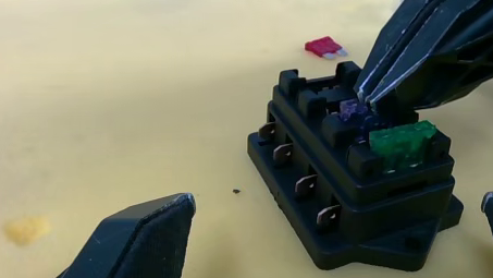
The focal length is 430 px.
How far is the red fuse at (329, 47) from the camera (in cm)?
25.6
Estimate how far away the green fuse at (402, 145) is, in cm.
12.7
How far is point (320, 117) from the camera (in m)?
0.142
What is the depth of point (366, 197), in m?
0.119
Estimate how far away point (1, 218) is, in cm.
14.1
